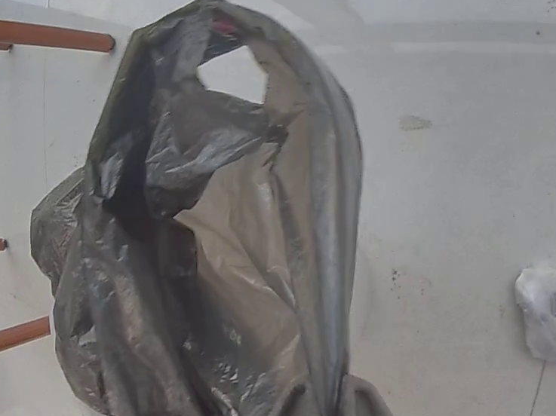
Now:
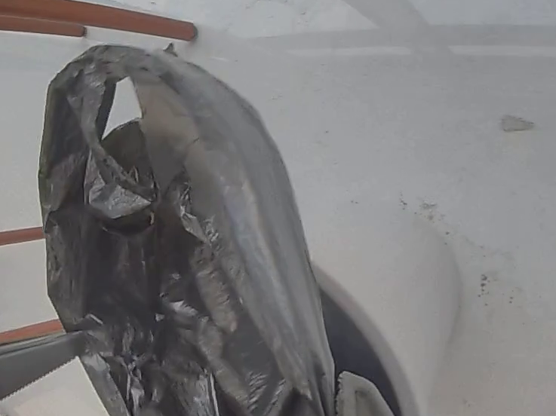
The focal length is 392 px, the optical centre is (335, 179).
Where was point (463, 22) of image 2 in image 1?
[363, 26]
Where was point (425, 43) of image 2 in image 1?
[327, 47]
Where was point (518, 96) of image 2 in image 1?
[416, 96]
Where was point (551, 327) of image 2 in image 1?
[462, 316]
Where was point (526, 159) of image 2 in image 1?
[427, 155]
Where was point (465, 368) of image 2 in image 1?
[385, 359]
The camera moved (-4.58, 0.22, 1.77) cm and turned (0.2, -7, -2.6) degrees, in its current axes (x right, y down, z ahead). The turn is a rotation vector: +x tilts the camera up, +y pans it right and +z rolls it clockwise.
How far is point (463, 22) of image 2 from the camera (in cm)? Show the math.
Same point in image 1: (363, 26)
Lens distortion: too large to triangulate
Depth ~ 37.4 cm
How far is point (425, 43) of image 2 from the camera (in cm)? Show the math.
Same point in image 1: (327, 47)
Lens distortion: too large to triangulate
Depth ~ 39.3 cm
